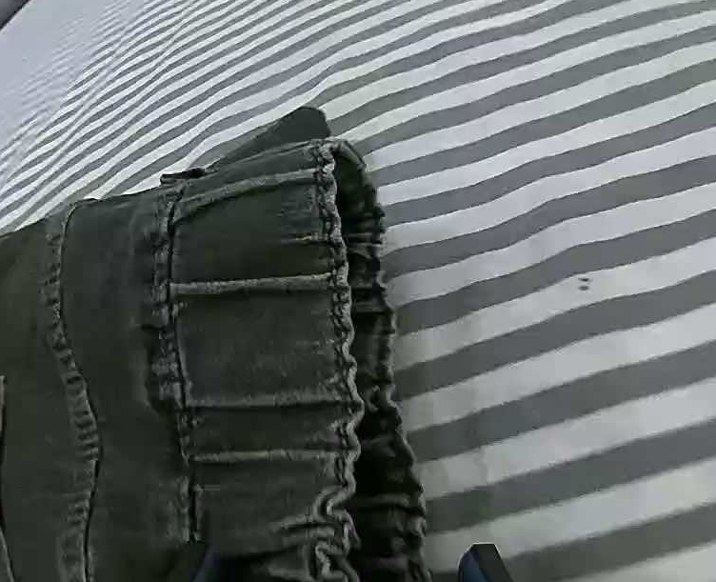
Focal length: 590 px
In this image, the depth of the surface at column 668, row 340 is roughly 0.113 m.
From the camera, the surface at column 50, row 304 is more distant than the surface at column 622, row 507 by 0.040 m.
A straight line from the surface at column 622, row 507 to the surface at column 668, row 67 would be 0.128 m long.
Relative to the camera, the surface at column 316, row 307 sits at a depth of 0.111 m.
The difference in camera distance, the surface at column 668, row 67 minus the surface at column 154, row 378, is 0.034 m.
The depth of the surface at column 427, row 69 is 0.191 m.
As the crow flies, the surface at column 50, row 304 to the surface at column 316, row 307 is 0.080 m.
